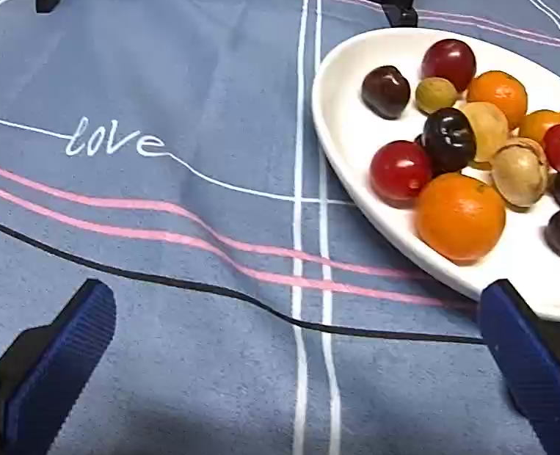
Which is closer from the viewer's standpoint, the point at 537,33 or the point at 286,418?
the point at 286,418

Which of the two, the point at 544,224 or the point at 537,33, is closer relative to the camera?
the point at 544,224

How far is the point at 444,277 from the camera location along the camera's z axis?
0.183m

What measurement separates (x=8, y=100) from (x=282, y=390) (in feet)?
0.790

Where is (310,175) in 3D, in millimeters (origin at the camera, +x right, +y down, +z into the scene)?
(17, -28, 244)

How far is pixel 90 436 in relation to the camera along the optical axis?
147mm

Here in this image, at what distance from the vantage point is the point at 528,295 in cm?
20.5

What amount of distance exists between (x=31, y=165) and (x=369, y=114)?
0.676ft

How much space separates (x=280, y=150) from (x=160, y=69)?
0.109m

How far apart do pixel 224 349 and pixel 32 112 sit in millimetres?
188

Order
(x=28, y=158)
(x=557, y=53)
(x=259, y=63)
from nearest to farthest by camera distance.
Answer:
1. (x=28, y=158)
2. (x=259, y=63)
3. (x=557, y=53)

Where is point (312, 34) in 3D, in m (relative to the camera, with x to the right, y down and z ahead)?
(0.026, -0.158, 0.346)

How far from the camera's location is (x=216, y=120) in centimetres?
26.2

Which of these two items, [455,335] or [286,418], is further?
[455,335]

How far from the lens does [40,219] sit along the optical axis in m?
0.200

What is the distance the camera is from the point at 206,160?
244 millimetres

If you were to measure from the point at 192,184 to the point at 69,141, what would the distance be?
8.0 cm

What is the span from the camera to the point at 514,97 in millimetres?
262

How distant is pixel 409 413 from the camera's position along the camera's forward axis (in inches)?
6.70

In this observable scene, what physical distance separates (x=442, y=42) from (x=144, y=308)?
0.262 m

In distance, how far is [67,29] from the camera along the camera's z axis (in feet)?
1.021

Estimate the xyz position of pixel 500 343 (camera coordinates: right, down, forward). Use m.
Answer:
(0.053, 0.030, 0.099)

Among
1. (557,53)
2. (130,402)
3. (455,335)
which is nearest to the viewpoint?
(130,402)
